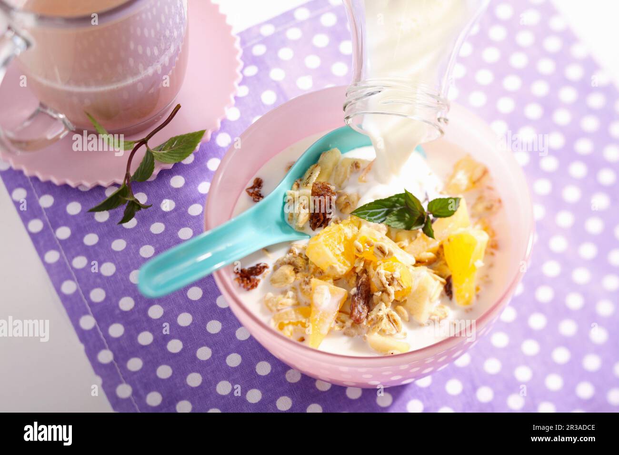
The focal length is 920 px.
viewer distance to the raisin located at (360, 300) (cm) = 38.7
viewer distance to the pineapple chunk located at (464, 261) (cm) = 40.0
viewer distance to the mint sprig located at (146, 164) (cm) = 42.1
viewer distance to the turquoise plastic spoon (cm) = 39.5
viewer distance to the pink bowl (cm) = 44.5
